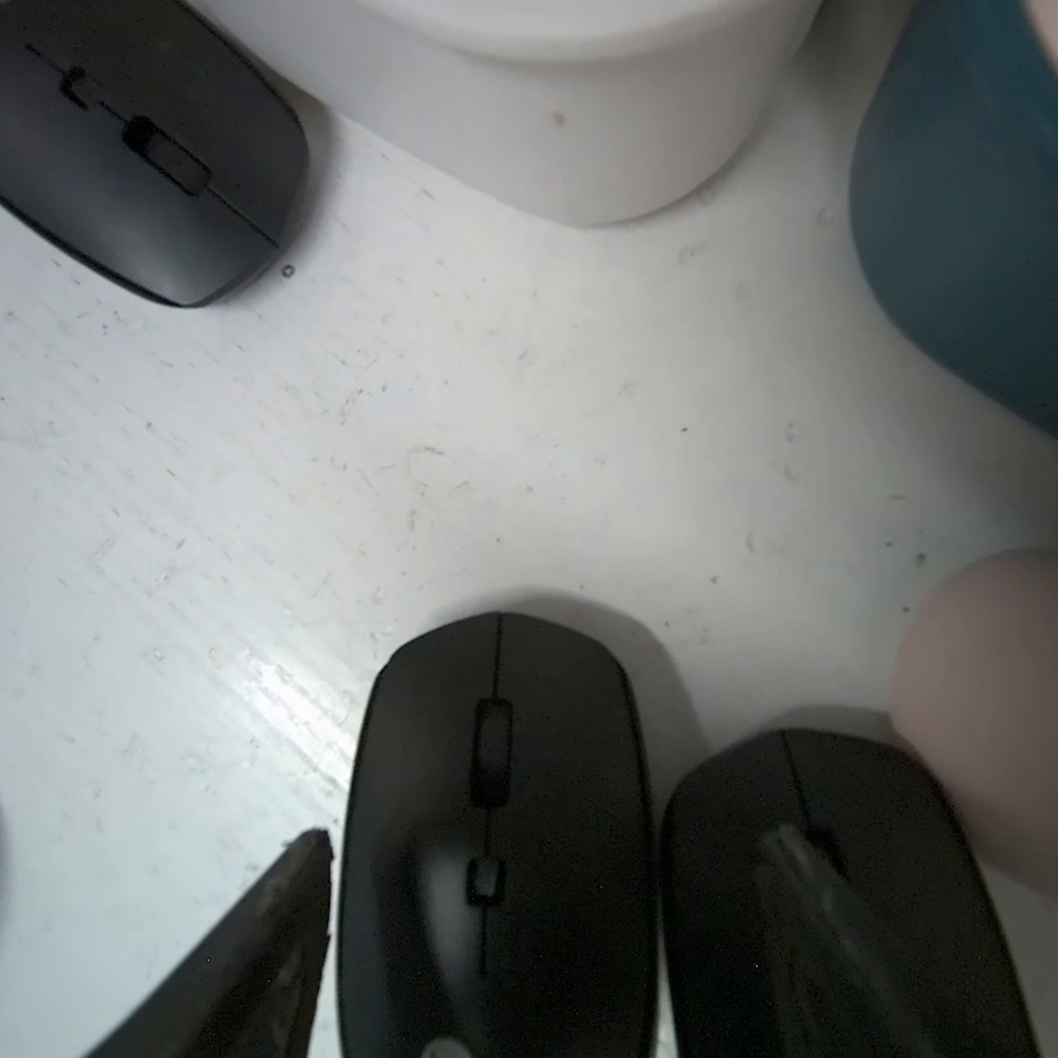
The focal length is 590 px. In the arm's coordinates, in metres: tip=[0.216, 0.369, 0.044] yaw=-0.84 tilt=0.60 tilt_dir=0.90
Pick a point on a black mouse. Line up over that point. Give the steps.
Black mouse: pixel (496, 808)
Spot straight below the gripper: (553, 849)
Gap right in the picture ≈ -0.010 m
Gap up in the picture ≈ 0.006 m
Picture right, in the arm's axes = (cos(yaw), sin(yaw)) = (cos(-0.84), sin(-0.84)) = (0.667, -0.745)
Picture up, in the arm's axes = (-sin(yaw), cos(yaw)) = (0.745, 0.667)
Move = gap right × picture right + gap up × picture up = -0.010 × (0.667, -0.745) + 0.006 × (0.745, 0.667) = (-0.002, 0.011) m
Goal = tip + move = (0.216, 0.369) + (-0.002, 0.011) = (0.214, 0.380) m
Distance to move = √((-0.002)² + 0.011²) = 0.011 m
Lined up before the move (within 0.02 m)? 0.011 < 0.02, so yes
